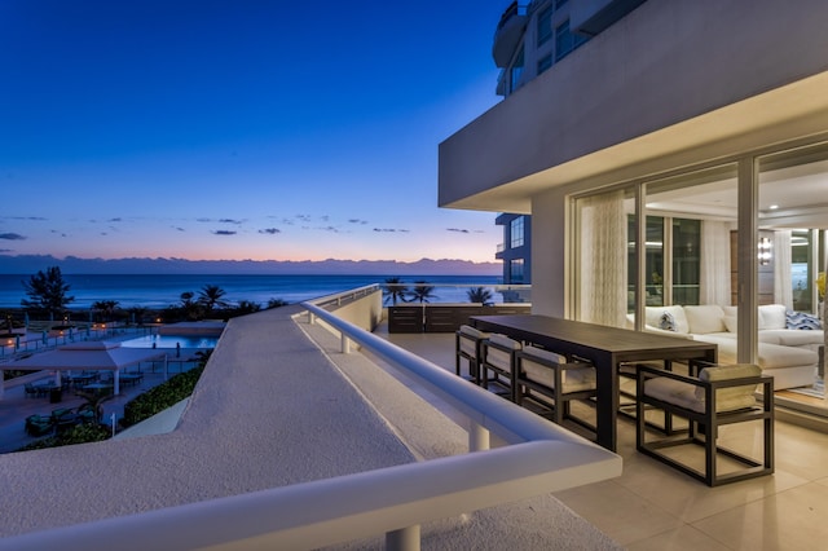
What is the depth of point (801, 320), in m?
4.168
